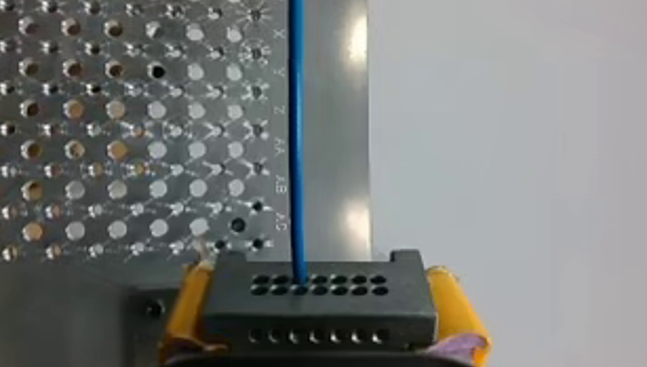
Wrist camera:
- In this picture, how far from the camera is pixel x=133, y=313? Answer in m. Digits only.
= 0.317
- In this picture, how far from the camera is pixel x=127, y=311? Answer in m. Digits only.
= 0.317
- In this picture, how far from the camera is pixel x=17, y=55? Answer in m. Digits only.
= 0.308
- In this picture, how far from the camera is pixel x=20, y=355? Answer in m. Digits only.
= 0.307
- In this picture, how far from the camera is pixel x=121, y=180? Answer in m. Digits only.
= 0.318
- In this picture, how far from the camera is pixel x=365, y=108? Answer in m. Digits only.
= 0.346
